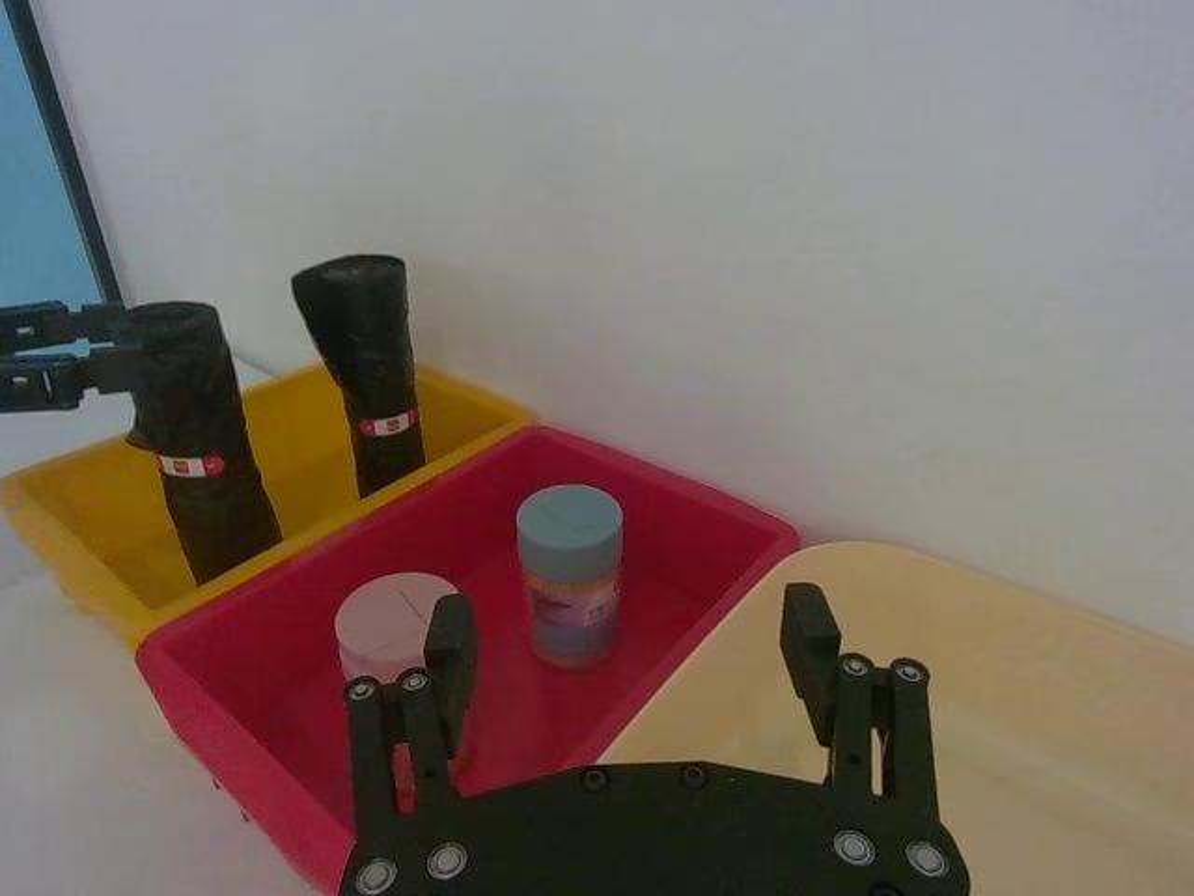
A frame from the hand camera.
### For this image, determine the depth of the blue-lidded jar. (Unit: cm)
roughly 33.0 cm

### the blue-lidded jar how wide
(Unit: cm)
roughly 4.2 cm

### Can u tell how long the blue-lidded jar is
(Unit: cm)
roughly 8.8 cm

